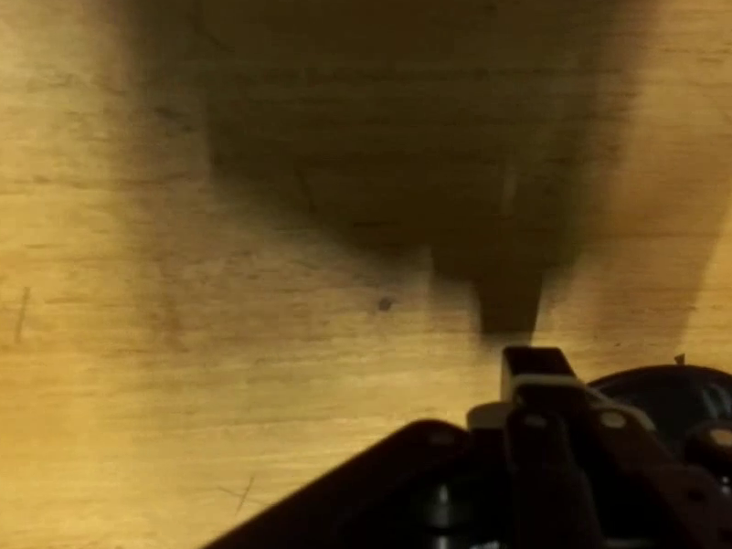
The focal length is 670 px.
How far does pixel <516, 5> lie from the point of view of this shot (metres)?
In camera coordinates, pixel <516, 5> has a depth of 0.147 meters.
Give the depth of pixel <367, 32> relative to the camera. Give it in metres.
The distance from the camera to pixel <367, 32> is 0.149 meters.
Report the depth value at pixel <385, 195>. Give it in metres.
Pixel <385, 195> sits 0.169 meters from the camera.
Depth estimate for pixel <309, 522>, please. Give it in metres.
Pixel <309, 522> is at a depth of 0.097 meters.
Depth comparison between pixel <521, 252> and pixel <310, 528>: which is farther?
Between pixel <521, 252> and pixel <310, 528>, the object deeper in the scene is pixel <521, 252>.
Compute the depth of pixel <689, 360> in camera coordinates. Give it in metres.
The depth of pixel <689, 360> is 0.203 meters.
